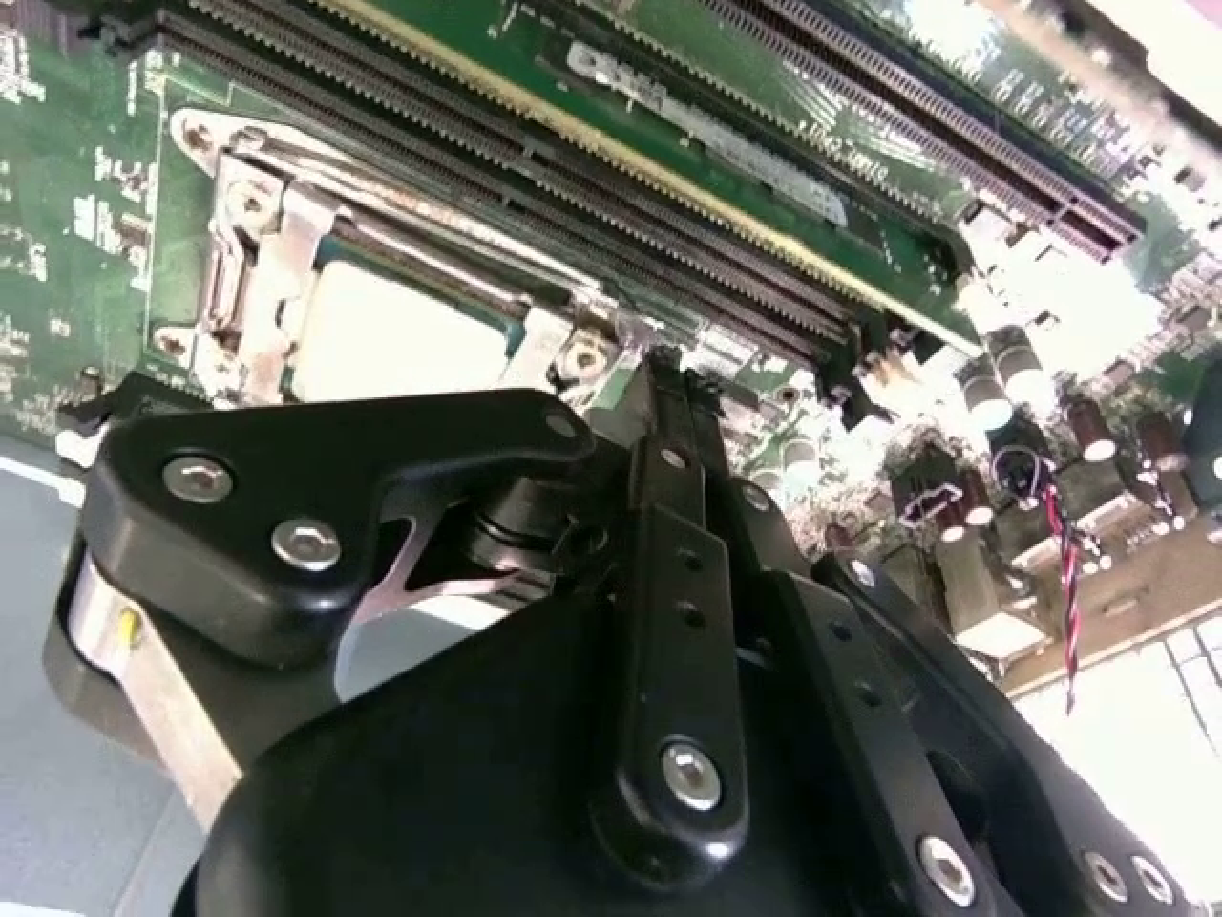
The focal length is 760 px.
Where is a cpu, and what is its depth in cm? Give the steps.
Pixel: (394, 333)
Edge pixels: (304, 325), (497, 379)
Apparent span = √((497 - 304)² + (379 - 325)²) = 200 px
True span ≈ 4.1 cm
Distance = focal length × true span / apparent span = 760 × 4.1 / 200 = 15.6 cm
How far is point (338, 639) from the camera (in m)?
0.075
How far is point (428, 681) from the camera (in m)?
0.069
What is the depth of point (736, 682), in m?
0.075
